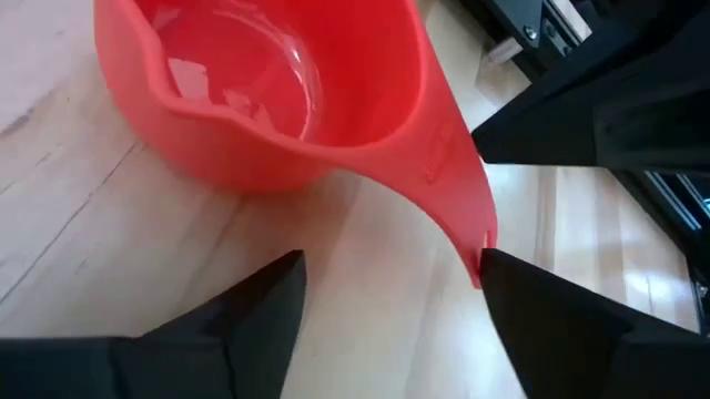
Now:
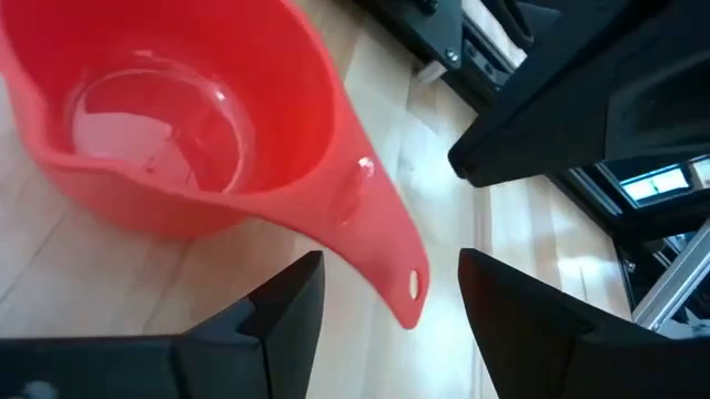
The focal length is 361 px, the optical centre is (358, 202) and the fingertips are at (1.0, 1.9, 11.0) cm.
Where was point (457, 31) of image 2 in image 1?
[536, 8]
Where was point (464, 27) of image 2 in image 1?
[543, 5]
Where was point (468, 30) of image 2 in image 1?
[547, 9]
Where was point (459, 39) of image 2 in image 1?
[538, 17]
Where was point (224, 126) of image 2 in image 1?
[290, 82]
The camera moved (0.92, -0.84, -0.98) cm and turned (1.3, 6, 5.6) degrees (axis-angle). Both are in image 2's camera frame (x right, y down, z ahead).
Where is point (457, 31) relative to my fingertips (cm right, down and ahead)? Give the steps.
Match in image 1: (536, 8)
Lens distortion: small
Corrected for the turn = (536, 8) rotated by (-1.3, -6, -5.6) degrees = (471, 12)
Shift in y = 12 - 31 = -19 px
Pixels from centre = 12 - 202 = -190 px
Depth = (focal length × move down - pixels from centre × move ahead) / shift = (361 × (-0.84) - (-190) × (-0.98)) / (-19) = (-303.24 - 186.2) / (-19) = -489.44 / (-19) = 25.8 cm
Right of the camera ≈ 7.2 cm
Down from the camera ≈ -12.3 cm
From the fingertips = (right, down, depth) - fingertips = (7.2, -12.3, 25.8) - (1.0, 1.9, 11.0) = (6.2, -14.2, 14.8) cm
Would closing now pinch that exact spot? no
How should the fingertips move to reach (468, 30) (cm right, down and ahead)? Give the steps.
Match in image 1: (547, 9)
Lens distortion: small
Corrected for the turn = (547, 9) rotated by (-1.3, -6, -5.6) degrees = (481, 13)
Shift in y = 13 - 30 = -17 px
Pixels from centre = 13 - 202 = -189 px
Depth = (focal length × move down - pixels from centre × move ahead) / shift = (361 × (-0.84) - (-189) × (-0.98)) / (-17) = (-303.24 - 185.22) / (-17) = -488.46 / (-17) = 28.7 cm
Right of the camera ≈ 8.9 cm
Down from the camera ≈ -13.8 cm
From the fingertips = (right, down, depth) - fingertips = (8.9, -13.8, 28.7) - (1.0, 1.9, 11.0) = (7.9, -15.7, 17.7) cm
Would closing now pinch that exact spot? no
